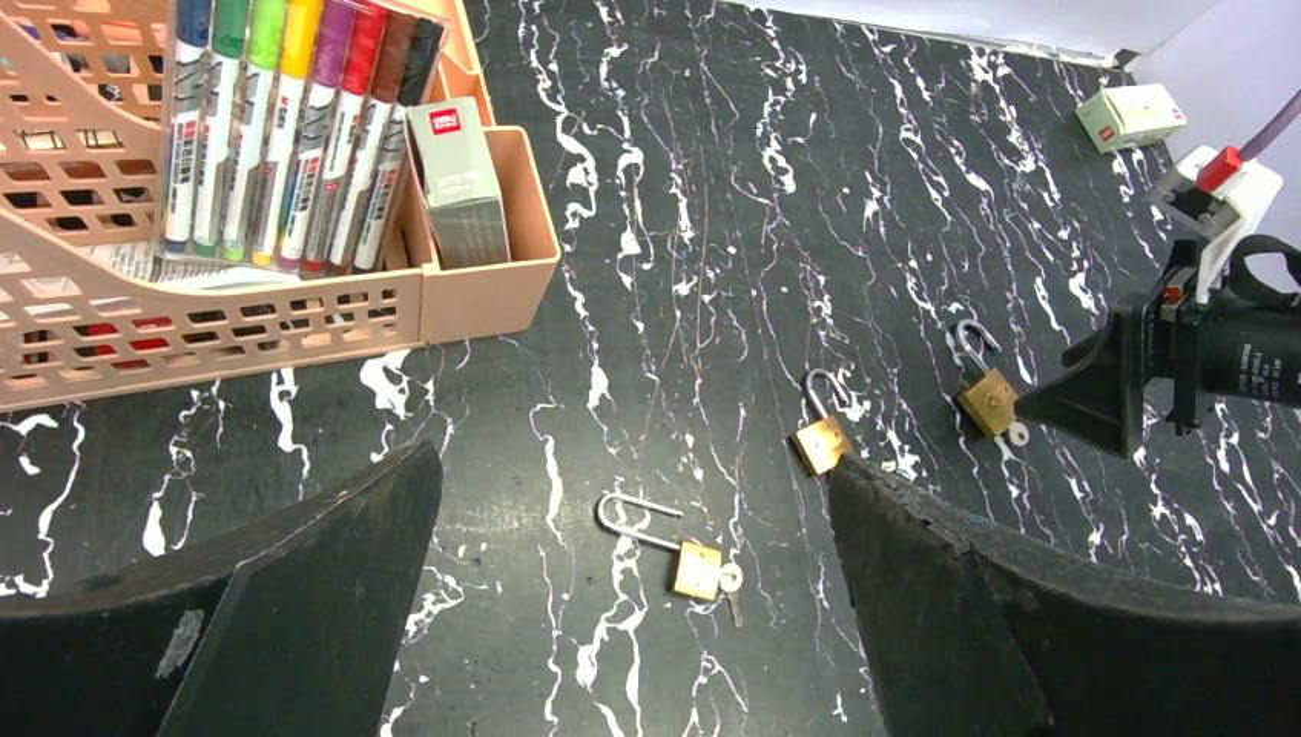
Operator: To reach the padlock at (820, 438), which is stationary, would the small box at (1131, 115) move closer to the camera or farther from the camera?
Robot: closer
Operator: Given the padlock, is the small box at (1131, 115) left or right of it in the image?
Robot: right
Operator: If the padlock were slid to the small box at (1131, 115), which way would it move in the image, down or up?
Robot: up
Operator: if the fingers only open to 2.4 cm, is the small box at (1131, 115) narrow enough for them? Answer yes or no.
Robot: no
